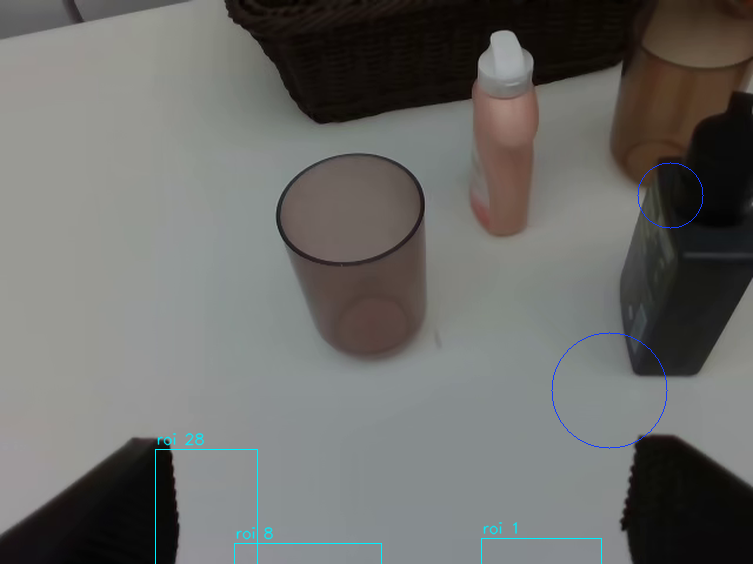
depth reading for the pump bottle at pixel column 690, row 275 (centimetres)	31
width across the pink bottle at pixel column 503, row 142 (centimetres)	3
